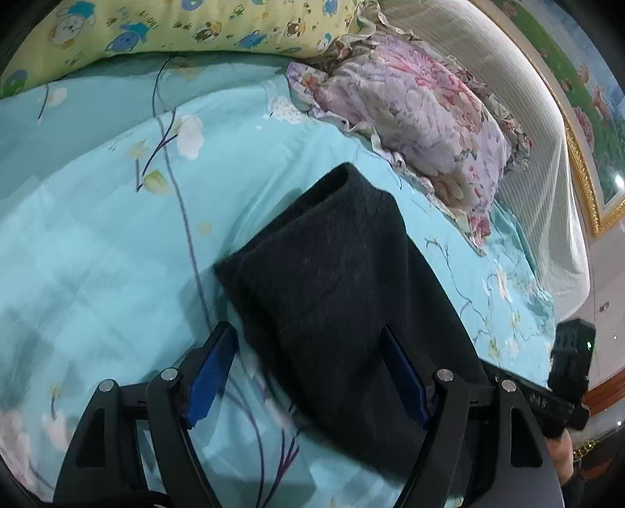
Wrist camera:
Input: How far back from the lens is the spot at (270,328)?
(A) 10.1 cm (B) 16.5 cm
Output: A
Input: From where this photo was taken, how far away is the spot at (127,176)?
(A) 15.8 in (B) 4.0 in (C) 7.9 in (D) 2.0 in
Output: B
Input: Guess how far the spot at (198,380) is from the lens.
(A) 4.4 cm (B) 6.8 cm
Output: B
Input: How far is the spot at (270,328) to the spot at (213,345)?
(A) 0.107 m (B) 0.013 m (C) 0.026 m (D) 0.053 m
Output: C
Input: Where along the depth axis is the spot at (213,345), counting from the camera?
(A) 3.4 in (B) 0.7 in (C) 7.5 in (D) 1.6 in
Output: A
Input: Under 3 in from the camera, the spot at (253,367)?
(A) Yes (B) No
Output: B
